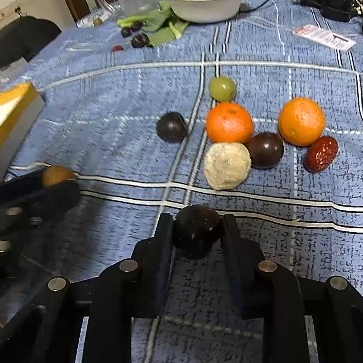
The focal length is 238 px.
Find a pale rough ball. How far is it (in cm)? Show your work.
Location: (227, 165)
Endpoints: (203, 166), (251, 166)
Size in pixels = 251 − 203 = 48 px
Real size ≈ 3.2 cm
Depth = focal length × real size / size in pixels = 238 × 3.2 / 48 = 15.9 cm
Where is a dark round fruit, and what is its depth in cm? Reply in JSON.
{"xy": [197, 234], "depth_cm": 10.5}
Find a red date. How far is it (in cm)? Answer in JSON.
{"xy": [321, 153], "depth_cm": 14.1}
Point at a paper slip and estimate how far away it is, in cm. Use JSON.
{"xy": [323, 37], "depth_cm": 26.6}
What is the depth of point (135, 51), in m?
0.29
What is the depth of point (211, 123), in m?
0.17
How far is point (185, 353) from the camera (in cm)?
9.6
